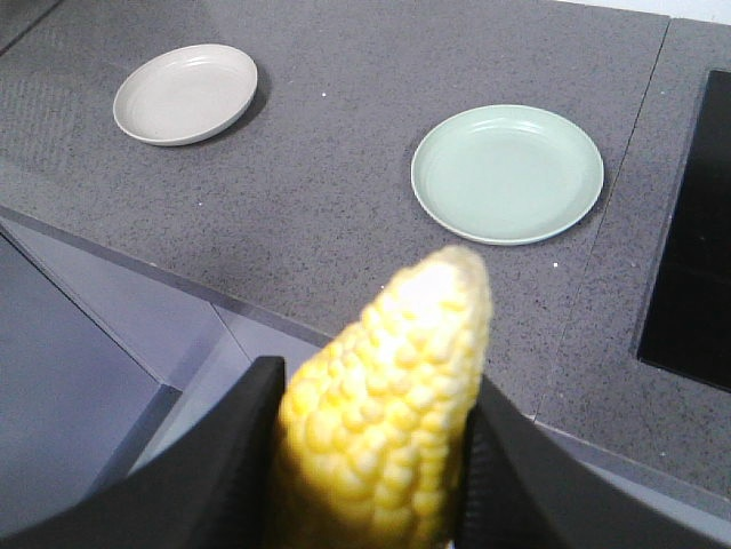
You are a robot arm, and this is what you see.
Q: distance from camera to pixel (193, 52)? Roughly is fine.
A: 82cm
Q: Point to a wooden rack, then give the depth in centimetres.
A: no wooden rack visible
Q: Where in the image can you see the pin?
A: can't see any pin
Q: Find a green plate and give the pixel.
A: (508, 173)
